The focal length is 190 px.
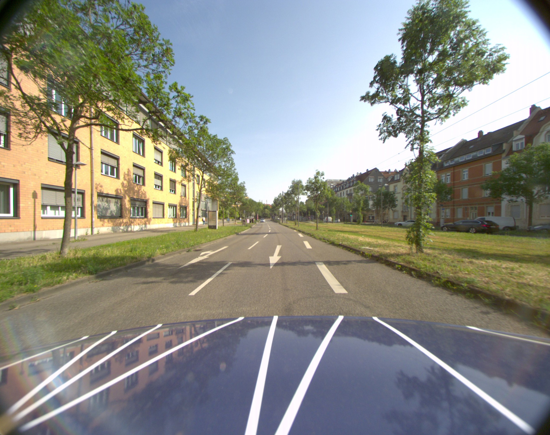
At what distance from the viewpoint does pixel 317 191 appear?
18943mm

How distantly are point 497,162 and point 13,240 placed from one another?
54.1 metres

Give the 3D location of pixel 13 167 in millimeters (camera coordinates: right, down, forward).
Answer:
(-13740, -2738, 10125)

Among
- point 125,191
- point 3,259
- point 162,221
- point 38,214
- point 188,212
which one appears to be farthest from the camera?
point 188,212

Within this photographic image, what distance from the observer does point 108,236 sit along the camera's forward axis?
15107 millimetres

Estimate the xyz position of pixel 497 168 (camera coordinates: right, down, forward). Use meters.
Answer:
(35.25, -8.14, 30.73)

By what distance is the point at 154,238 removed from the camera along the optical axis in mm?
13000

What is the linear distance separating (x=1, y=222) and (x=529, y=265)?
73.0ft

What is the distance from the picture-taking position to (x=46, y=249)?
361 inches

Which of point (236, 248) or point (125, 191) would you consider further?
point (125, 191)

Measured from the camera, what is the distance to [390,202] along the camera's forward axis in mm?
44359

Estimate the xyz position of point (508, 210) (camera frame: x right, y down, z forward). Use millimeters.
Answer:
(35414, -1434, 29386)

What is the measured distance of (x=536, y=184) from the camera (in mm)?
18783

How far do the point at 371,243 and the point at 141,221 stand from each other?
867 inches

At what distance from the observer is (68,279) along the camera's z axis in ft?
16.0

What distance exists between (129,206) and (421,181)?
74.5 feet

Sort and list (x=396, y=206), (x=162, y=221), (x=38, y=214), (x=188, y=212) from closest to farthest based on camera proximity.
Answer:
(x=38, y=214)
(x=162, y=221)
(x=188, y=212)
(x=396, y=206)

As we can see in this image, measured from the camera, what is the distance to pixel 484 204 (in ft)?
107

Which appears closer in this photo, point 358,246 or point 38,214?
point 358,246

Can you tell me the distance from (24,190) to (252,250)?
1296 cm

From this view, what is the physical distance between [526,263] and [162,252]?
44.9 ft

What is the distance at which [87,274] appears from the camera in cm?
505

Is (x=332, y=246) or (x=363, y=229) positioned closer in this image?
(x=332, y=246)
